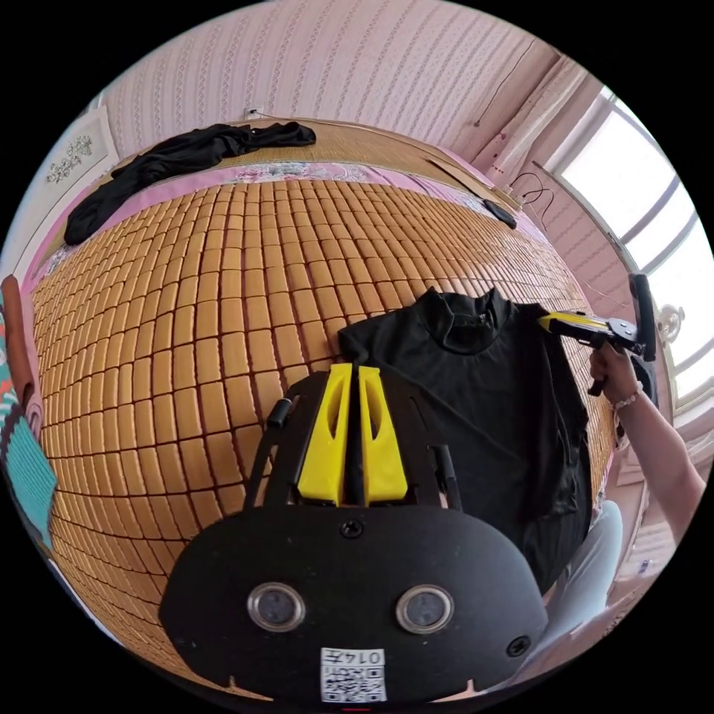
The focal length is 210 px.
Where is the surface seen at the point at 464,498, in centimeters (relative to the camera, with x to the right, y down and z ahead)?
(11.3, 14.3, 18.0)

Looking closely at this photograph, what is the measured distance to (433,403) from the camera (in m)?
0.209

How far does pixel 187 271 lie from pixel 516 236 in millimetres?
927

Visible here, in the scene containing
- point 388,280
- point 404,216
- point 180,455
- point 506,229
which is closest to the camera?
point 180,455

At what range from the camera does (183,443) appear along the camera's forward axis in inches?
5.17

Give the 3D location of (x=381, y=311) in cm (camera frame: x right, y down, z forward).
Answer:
(2.6, -6.1, 23.6)

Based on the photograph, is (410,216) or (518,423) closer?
(518,423)

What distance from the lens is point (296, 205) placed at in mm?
278

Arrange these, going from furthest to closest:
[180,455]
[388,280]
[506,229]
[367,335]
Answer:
[506,229]
[388,280]
[367,335]
[180,455]

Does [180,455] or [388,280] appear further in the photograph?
[388,280]

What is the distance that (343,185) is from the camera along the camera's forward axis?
1.115 ft

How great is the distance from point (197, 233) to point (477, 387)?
43.3 cm

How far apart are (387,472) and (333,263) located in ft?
0.802

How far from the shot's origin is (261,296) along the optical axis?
0.202 metres

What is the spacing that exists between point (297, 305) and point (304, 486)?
0.186 meters

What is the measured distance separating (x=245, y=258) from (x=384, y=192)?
0.352 m

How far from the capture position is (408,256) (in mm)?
291

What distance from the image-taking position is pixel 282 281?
215mm

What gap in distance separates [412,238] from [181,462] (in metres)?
0.424

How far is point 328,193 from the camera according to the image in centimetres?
31.4

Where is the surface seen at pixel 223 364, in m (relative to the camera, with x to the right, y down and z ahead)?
(-0.122, 0.000, 0.166)

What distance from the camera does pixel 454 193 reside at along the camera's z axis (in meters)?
0.517
